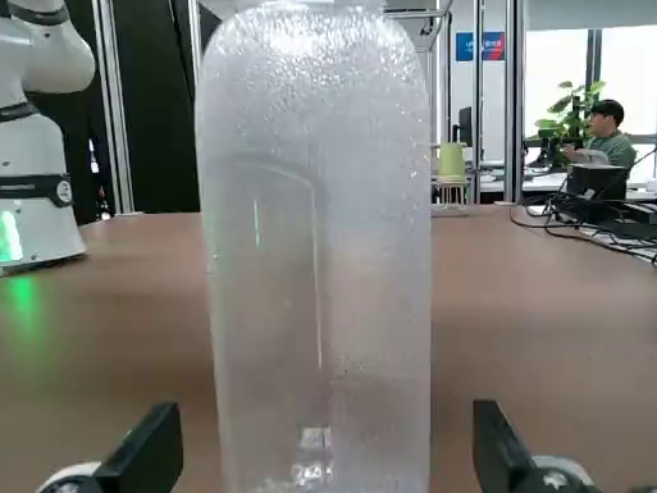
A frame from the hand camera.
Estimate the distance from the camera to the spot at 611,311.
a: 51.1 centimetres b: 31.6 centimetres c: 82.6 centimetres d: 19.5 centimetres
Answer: a: 51.1 centimetres
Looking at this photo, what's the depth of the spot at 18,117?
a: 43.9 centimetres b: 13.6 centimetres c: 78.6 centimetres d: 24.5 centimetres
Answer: c: 78.6 centimetres
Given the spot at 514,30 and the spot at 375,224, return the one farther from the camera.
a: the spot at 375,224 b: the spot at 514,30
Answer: b: the spot at 514,30
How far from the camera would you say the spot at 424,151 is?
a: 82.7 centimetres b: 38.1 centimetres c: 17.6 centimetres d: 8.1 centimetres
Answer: c: 17.6 centimetres
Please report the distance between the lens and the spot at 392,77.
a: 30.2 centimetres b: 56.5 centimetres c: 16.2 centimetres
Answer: c: 16.2 centimetres
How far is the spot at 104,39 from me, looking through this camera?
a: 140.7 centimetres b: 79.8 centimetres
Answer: a: 140.7 centimetres
